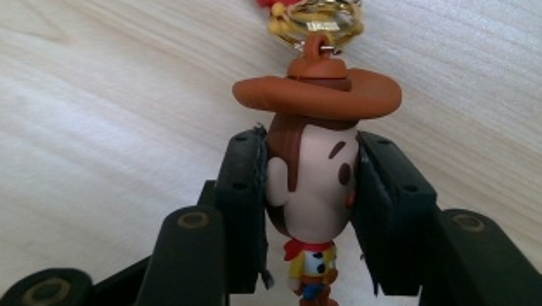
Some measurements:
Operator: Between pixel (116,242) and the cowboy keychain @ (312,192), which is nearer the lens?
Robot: the cowboy keychain @ (312,192)
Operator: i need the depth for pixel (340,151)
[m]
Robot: 0.092 meters
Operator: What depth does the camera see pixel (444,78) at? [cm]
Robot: 13.6 centimeters
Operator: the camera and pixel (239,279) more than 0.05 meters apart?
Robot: yes
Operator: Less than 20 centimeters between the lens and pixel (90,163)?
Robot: yes
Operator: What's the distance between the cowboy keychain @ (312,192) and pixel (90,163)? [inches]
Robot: 3.8 inches
